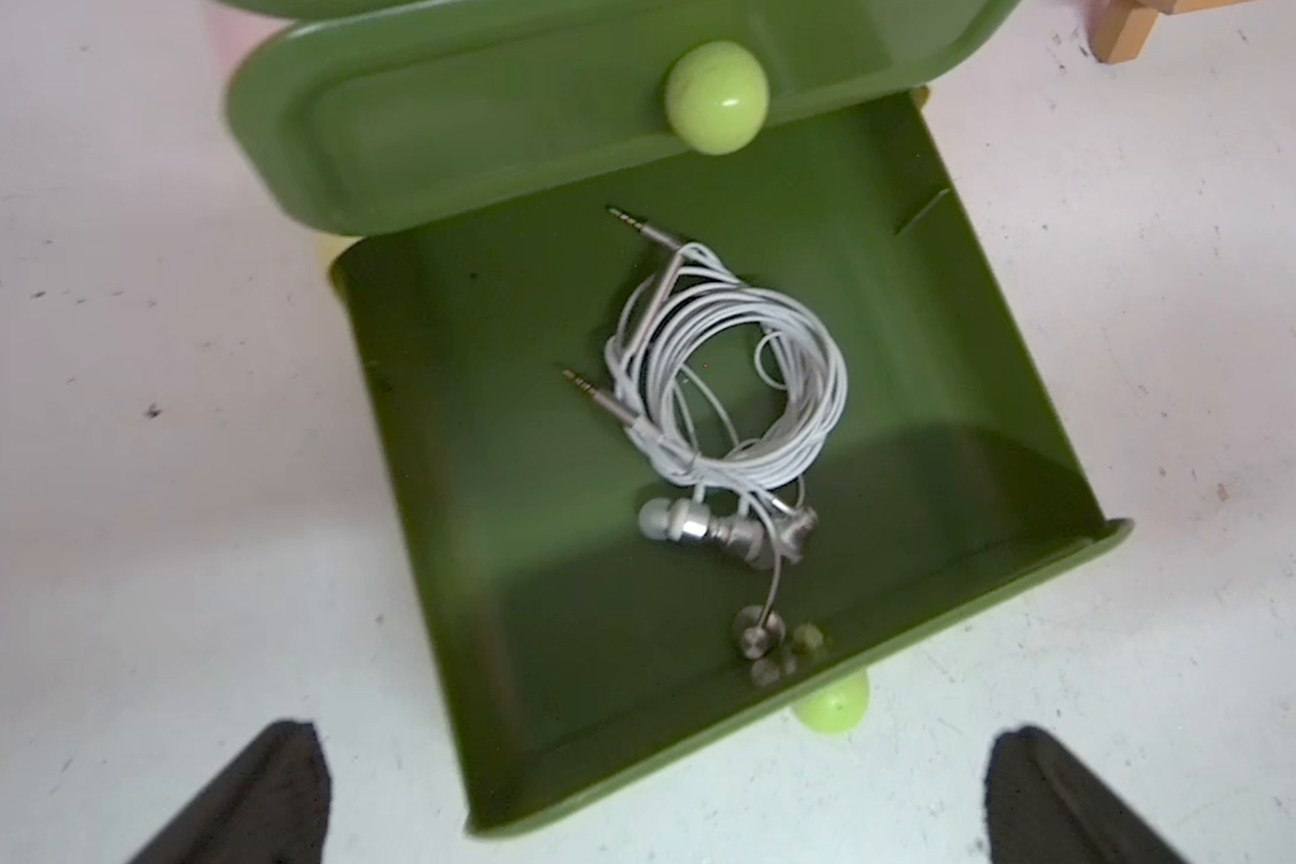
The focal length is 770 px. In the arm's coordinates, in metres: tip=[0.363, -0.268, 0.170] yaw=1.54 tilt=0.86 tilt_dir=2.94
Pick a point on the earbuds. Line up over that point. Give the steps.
Earbuds: pixel (678, 520)
Where the gripper would land: (578, 703)
Gap right in the picture ≈ 0.029 m
Gap up in the picture ≈ 0.051 m
Picture right, in the arm's axes = (cos(yaw), sin(yaw)) = (cos(1.54), sin(1.54)) = (0.031, 1.000)
Picture up, in the arm's axes = (-sin(yaw), cos(yaw)) = (-1.000, 0.031)
Move = gap right * picture right + gap up * picture up = 0.029 * (0.031, 1.000) + 0.051 * (-1.000, 0.031) = (-0.050, 0.031) m
Goal = tip + move = (0.363, -0.268) + (-0.050, 0.031) = (0.313, -0.237) m
Distance to move = sqrt((-0.050)^2 + 0.031^2) = 0.059 m
Lined up before the move (within 0.02 m)? 0.059 >= 0.02, so no
